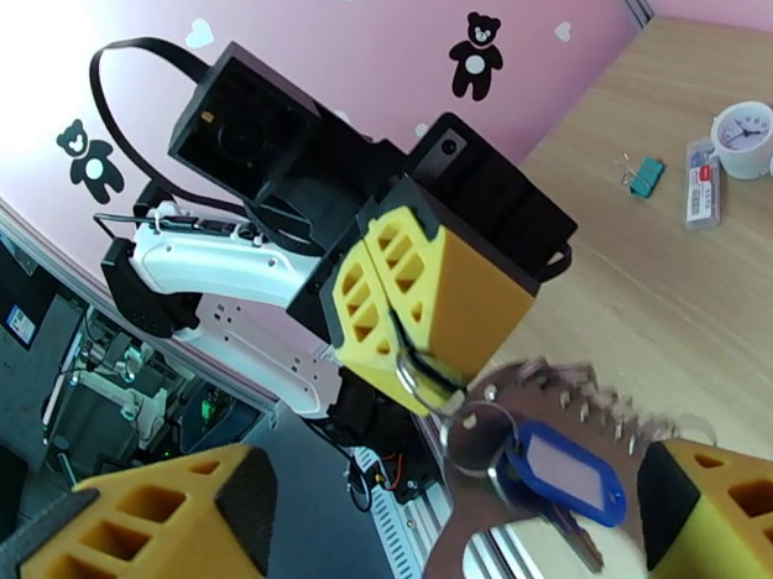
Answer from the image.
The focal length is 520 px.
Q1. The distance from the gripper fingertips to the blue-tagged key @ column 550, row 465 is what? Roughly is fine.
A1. About 0.03 m

